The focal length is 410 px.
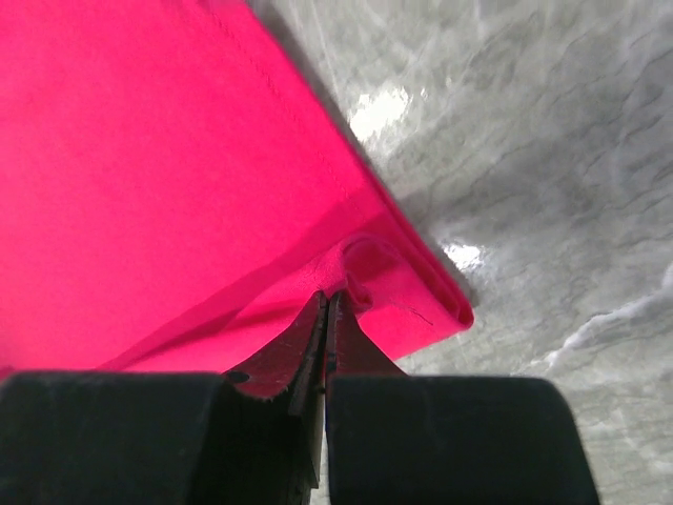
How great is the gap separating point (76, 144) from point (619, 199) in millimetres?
254

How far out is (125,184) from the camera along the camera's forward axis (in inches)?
8.66

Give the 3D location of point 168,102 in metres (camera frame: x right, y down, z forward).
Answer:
(-0.079, -0.067, 0.185)

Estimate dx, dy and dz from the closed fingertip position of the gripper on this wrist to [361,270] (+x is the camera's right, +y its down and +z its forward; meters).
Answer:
(0.012, -0.010, 0.024)

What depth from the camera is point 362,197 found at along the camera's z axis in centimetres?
16.9

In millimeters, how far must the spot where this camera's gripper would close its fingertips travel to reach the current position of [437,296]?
49

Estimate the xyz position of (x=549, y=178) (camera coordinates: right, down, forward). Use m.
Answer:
(0.071, -0.025, 0.142)

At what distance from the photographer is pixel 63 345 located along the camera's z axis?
1.062ft

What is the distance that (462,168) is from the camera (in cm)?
15.2

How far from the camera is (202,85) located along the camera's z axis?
17.5 centimetres

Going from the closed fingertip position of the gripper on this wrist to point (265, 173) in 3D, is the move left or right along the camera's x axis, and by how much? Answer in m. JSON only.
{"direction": "left", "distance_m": 0.030}

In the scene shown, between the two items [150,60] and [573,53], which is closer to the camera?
[573,53]

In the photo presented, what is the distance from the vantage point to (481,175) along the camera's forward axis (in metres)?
0.150

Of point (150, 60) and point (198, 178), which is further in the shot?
point (198, 178)

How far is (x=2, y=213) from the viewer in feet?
0.894

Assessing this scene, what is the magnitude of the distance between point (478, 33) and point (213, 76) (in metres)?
0.105

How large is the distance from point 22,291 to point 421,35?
0.340 m

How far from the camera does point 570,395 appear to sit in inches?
6.90

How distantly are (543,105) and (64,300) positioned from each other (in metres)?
0.324

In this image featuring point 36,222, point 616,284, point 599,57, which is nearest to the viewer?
point 599,57

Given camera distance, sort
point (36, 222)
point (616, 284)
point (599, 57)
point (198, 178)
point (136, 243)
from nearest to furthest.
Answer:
point (599, 57) < point (616, 284) < point (198, 178) < point (136, 243) < point (36, 222)

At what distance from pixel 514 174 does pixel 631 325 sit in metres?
0.073

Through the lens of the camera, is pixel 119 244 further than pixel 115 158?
Yes

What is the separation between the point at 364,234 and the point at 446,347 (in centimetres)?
6.6

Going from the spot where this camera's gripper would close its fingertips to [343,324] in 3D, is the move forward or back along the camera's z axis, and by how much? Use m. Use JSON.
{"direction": "back", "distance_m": 0.041}

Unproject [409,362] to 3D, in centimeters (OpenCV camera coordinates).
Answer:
(3.1, 5.4, 20.0)

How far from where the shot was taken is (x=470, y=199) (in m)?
0.155
